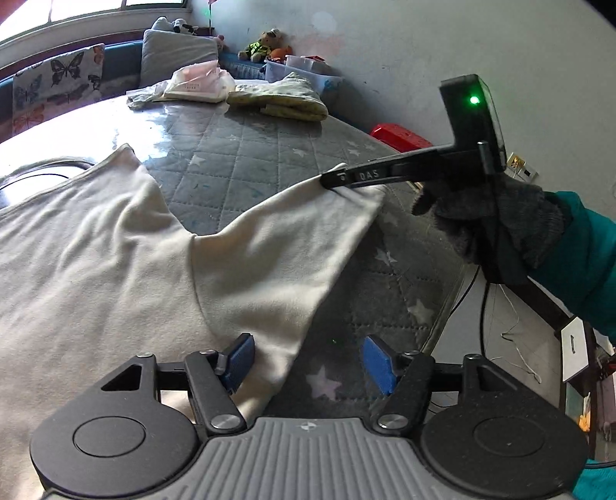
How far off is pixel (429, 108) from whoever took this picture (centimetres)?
131.0 cm, roughly.
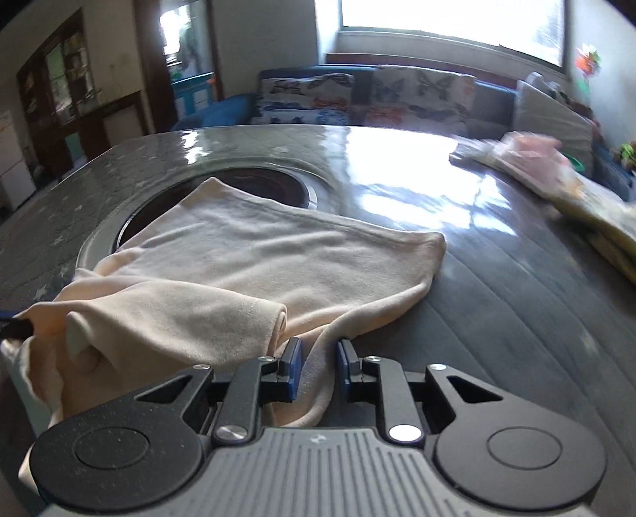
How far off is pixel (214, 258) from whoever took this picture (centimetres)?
21.7 cm, roughly.
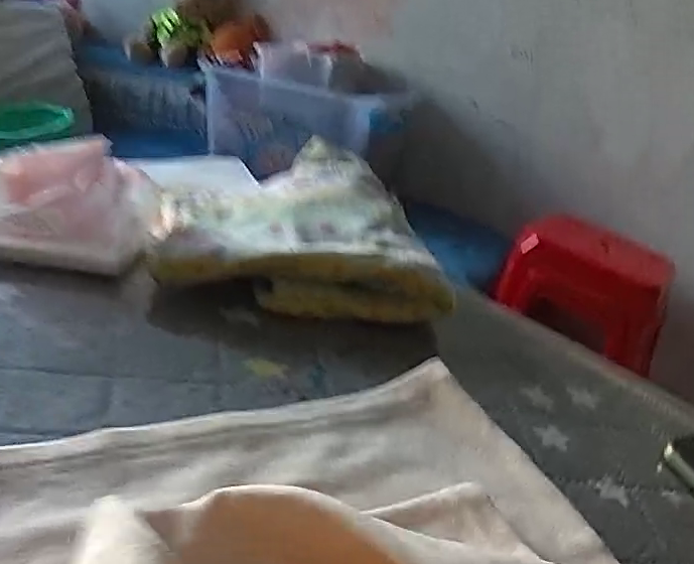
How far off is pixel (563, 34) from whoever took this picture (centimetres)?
153.4 cm, roughly.
